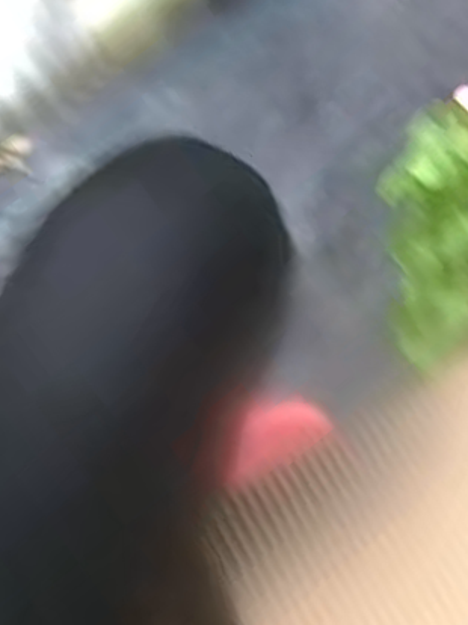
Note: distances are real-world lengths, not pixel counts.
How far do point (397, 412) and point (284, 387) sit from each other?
0.36 metres

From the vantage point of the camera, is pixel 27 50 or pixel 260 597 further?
pixel 260 597

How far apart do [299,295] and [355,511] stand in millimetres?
415

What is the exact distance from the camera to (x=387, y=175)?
2.660 ft

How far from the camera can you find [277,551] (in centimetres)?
52.4

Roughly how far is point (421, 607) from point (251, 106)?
0.60 metres

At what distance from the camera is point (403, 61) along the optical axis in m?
1.00

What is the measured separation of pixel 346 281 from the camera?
3.065 ft

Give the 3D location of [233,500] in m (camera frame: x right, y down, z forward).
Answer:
(0.000, 0.095, 0.528)

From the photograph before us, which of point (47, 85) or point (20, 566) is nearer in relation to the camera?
point (47, 85)

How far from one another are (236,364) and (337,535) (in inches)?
3.97

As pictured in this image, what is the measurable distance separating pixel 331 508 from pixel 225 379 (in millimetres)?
86

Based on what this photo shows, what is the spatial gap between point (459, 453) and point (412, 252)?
0.27 m

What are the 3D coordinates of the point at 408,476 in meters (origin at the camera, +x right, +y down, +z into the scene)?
(0.091, 0.084, 0.528)

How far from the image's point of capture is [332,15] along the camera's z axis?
101.6 centimetres

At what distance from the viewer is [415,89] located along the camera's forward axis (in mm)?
1000

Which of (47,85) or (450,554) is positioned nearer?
(47,85)

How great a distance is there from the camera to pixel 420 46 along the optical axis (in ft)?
3.29

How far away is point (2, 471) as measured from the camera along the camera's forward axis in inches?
19.65

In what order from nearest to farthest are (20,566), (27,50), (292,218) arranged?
(27,50) → (20,566) → (292,218)

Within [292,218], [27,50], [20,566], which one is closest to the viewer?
[27,50]

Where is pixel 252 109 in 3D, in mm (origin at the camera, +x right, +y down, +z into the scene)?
(19, -202, 988)

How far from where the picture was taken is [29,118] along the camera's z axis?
1.419ft
